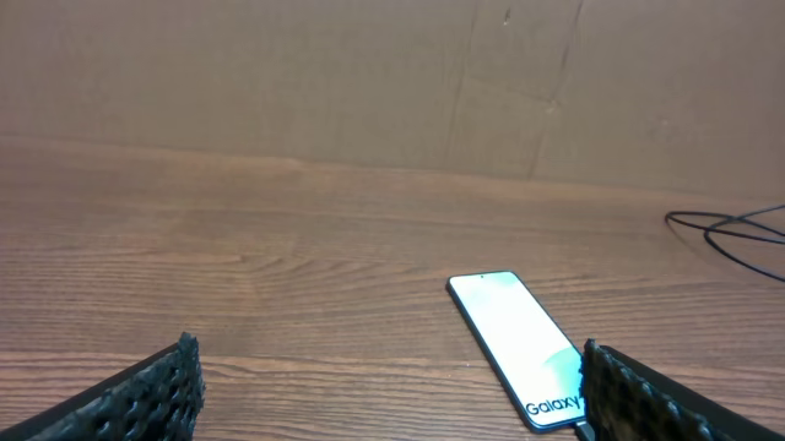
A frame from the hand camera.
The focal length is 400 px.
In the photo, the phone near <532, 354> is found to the right of the gripper.
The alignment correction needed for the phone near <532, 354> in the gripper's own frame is 11 cm to the right and 16 cm down.
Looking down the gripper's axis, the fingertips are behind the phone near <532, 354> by 17 cm.
